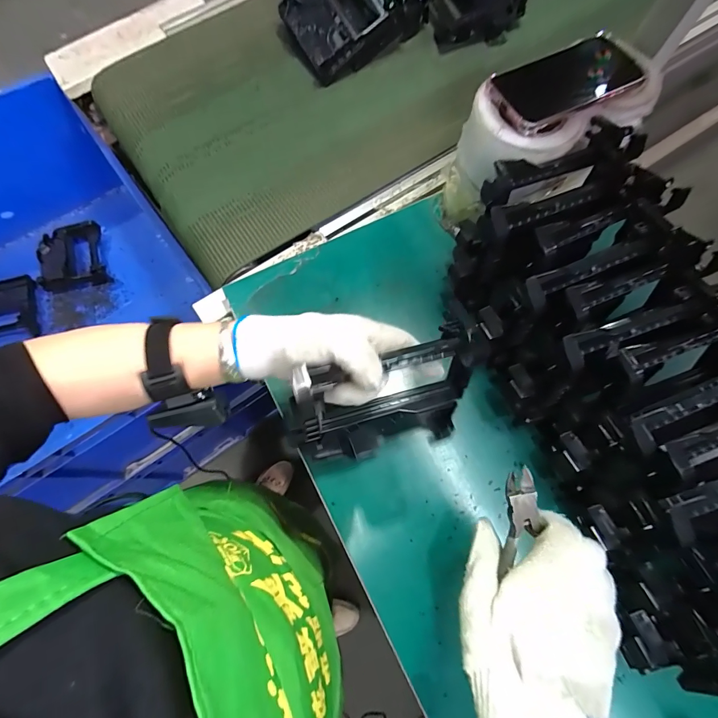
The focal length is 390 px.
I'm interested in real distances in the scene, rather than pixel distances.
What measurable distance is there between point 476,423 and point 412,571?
182 millimetres

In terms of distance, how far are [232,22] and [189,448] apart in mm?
923

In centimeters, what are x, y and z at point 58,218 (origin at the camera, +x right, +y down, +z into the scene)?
(-85.0, -39.8, 109.0)

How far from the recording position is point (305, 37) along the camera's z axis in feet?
2.114

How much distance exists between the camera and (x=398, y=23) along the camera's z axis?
627mm

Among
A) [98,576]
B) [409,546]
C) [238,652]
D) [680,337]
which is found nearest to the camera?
[98,576]

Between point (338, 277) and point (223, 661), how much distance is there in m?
0.434

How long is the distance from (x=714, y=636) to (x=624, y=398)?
0.184m

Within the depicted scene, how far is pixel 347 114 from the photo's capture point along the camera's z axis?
2.075 feet

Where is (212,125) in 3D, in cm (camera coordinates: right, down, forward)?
(-24.2, -38.6, 63.7)

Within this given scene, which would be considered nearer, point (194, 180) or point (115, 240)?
point (194, 180)

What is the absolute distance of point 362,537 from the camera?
0.431 metres

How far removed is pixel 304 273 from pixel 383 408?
9.37 inches

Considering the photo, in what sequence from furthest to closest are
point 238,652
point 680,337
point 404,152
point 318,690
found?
1. point 404,152
2. point 680,337
3. point 318,690
4. point 238,652

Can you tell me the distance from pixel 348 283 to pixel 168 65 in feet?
1.777

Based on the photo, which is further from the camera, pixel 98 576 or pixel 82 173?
pixel 82 173

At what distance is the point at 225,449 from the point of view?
122.3 centimetres

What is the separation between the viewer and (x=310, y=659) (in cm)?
32.7

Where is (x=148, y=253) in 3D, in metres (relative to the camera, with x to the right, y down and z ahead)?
(-0.600, -0.301, 1.101)

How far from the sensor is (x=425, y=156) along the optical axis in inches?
24.01

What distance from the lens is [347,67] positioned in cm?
64.4

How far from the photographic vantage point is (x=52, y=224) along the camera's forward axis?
109.1 cm

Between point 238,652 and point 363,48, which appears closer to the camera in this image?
point 238,652
